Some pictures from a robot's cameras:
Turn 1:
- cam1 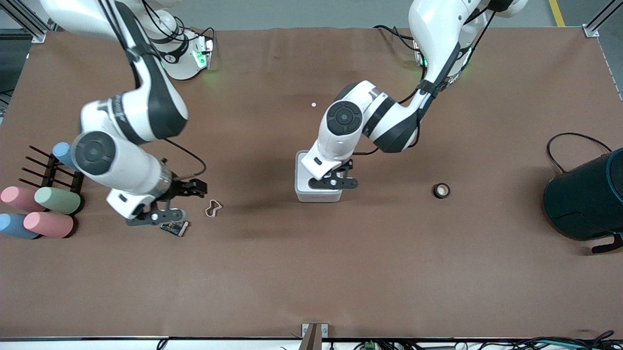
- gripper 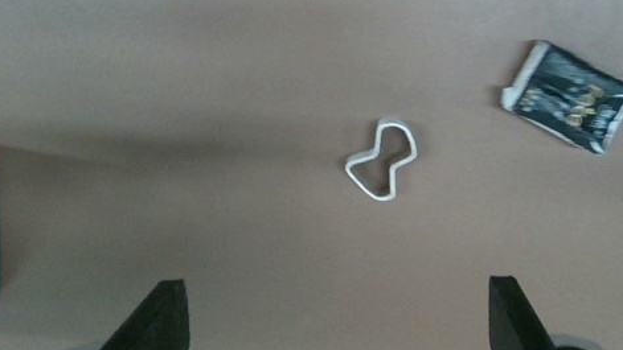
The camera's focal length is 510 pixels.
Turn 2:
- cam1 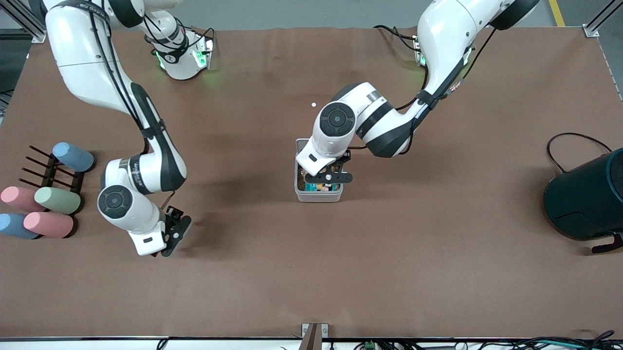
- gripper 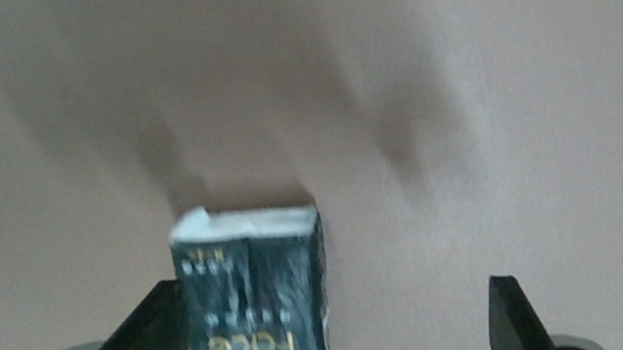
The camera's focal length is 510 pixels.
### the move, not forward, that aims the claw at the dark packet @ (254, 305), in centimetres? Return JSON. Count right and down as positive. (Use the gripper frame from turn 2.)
{"right_cm": -3.0, "down_cm": 1.4}

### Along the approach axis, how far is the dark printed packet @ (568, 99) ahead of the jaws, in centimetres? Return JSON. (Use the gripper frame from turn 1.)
{"estimate_cm": 17.8}

